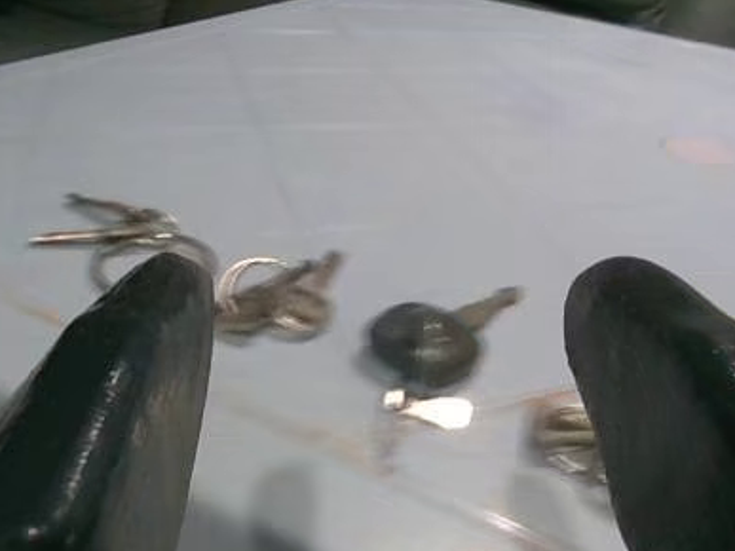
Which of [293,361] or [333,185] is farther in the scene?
[333,185]

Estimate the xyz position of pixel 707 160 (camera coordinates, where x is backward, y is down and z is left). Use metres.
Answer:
(-0.461, -0.068, -0.200)

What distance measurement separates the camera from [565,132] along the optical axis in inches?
18.52

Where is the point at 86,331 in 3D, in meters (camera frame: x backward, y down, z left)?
(-0.074, 0.005, 0.027)

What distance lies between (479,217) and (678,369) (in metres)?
0.27

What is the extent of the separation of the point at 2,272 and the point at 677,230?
0.943ft

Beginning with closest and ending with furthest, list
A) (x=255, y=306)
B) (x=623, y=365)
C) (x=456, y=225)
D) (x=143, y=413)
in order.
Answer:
(x=143, y=413)
(x=623, y=365)
(x=255, y=306)
(x=456, y=225)

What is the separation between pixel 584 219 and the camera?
1.175 feet

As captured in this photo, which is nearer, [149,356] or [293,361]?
[149,356]

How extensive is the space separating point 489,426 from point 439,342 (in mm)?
32

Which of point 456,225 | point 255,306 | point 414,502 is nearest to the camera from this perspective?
point 414,502

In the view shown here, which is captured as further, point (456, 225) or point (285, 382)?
point (456, 225)

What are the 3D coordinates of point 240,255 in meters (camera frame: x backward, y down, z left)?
(-0.280, -0.007, 0.047)

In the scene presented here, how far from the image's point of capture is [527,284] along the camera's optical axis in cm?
29.3

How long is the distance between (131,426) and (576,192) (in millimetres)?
347

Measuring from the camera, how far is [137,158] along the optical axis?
0.34 m

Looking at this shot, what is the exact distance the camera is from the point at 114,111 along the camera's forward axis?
1.296ft

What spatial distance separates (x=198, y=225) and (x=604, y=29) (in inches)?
24.08

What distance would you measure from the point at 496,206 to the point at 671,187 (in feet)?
0.38

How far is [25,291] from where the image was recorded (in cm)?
24.4

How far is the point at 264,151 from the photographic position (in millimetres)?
375

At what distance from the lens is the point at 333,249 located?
0.29 metres

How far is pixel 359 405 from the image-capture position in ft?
0.73
